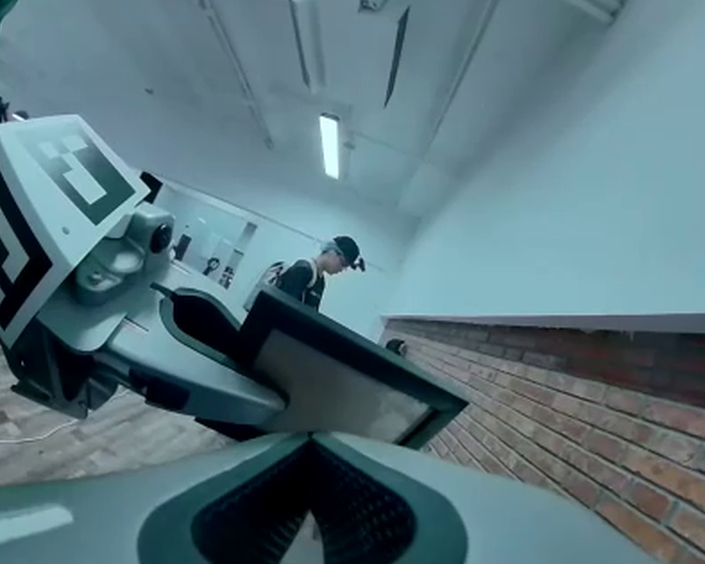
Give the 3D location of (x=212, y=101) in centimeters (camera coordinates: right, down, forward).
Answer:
(-206.5, -283.5, 343.9)

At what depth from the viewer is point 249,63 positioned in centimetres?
258.2

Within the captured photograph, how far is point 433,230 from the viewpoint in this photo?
3041 mm

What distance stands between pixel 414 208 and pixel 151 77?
447.3 cm

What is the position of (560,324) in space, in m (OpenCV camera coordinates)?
(0.684, 0.128, 0.780)

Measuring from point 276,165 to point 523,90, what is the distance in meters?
3.694

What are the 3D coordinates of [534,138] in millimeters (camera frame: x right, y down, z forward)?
(1038, -813, 1332)

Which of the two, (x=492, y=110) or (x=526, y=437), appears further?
(x=492, y=110)

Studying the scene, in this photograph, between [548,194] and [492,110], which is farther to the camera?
[492,110]

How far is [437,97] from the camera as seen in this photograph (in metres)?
2.116

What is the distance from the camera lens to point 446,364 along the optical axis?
5.178 feet

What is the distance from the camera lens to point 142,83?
2.962m

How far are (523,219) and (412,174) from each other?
7.646 ft

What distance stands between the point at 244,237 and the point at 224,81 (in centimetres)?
240.7

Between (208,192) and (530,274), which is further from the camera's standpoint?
(208,192)

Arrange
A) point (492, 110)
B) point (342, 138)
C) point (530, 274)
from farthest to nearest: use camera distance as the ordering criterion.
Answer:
point (342, 138)
point (492, 110)
point (530, 274)

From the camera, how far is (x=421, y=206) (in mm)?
3828

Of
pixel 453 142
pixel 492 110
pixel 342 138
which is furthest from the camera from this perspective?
pixel 342 138

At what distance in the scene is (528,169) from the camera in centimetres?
129.0

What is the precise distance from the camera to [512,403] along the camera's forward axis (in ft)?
2.923

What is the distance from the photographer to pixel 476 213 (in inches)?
72.89

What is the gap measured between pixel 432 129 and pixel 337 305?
2.599m

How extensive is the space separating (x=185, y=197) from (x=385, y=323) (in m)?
4.243
